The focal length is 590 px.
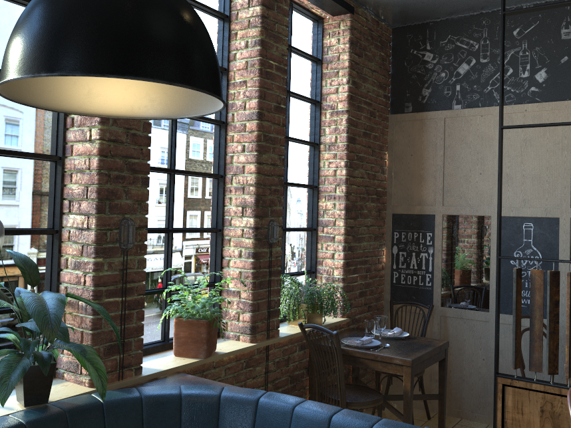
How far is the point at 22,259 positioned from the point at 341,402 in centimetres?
225

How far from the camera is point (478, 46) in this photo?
16.0 ft

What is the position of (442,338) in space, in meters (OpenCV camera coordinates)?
(1.30, 1.03, 5.00)

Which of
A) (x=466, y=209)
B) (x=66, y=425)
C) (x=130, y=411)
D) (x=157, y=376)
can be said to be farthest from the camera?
(x=466, y=209)

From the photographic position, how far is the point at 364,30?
4809 mm

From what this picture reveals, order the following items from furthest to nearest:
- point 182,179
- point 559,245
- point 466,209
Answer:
point 466,209
point 559,245
point 182,179

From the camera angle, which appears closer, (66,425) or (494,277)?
(66,425)

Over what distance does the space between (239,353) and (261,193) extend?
3.18 feet

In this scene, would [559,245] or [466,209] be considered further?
[466,209]

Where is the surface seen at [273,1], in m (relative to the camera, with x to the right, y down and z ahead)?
(-0.08, -1.35, 3.68)

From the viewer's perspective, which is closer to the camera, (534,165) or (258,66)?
(258,66)

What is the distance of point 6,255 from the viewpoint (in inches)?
98.0

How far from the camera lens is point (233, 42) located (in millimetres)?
3685

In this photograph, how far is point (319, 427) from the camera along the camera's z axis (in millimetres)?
2354

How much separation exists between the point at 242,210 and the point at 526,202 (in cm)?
237

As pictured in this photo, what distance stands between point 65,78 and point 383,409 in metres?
4.23

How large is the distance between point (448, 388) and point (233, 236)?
2.48m

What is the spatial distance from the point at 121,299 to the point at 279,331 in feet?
4.58

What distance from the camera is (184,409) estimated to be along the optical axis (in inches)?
99.3

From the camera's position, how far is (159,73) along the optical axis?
1156 mm

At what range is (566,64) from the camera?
14.9 feet

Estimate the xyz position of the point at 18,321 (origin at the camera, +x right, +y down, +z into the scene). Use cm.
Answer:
(-119, 48, 255)

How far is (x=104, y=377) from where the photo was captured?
7.37 feet
